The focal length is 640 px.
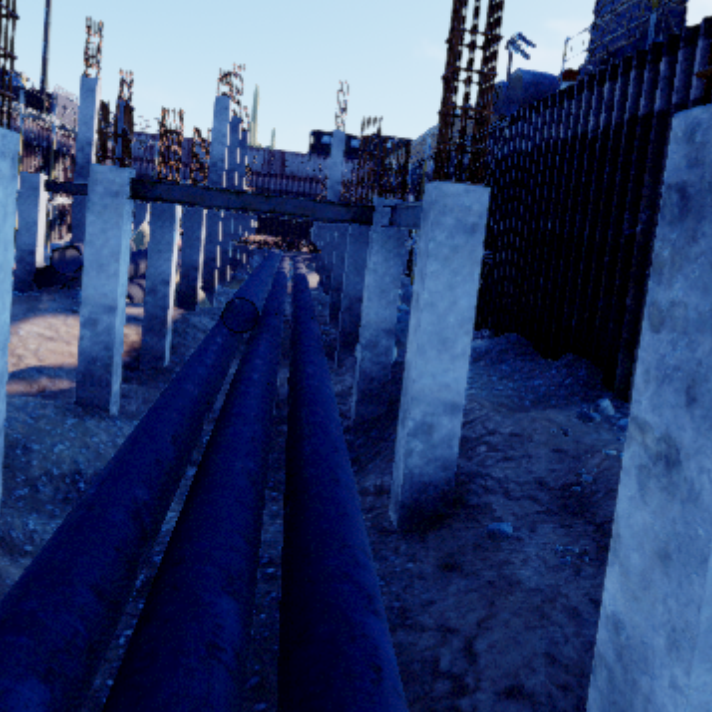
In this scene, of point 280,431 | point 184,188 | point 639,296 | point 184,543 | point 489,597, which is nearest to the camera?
point 184,543

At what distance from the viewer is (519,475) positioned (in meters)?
7.90

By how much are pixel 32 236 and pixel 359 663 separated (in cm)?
2067

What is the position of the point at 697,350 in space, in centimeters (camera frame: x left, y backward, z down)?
(-123, -223, -3)

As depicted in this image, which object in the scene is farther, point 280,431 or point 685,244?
point 280,431

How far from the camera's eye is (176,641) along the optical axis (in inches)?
139

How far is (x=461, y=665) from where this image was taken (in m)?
5.06

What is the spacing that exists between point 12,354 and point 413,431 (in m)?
12.7

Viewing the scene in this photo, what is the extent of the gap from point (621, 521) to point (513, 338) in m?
13.4

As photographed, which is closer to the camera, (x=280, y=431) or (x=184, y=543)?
(x=184, y=543)

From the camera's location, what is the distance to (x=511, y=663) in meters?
4.90

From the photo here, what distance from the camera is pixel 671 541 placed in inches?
92.8

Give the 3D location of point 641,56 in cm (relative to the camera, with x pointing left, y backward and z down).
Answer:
(-524, -1088, -550)

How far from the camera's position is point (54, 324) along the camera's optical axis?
17923mm

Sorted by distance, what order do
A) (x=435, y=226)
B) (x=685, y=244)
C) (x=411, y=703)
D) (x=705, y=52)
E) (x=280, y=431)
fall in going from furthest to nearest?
(x=280, y=431) → (x=705, y=52) → (x=435, y=226) → (x=411, y=703) → (x=685, y=244)

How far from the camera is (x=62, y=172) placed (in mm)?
38406

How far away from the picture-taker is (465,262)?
6908 millimetres

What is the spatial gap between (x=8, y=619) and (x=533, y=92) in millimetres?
18945

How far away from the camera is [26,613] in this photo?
3678 millimetres

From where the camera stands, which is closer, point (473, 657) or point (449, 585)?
point (473, 657)

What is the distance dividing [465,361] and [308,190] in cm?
4992

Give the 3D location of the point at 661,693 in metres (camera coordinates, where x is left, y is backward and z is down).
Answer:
(-1.12, -2.39, 1.21)

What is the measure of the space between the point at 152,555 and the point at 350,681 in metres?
5.03
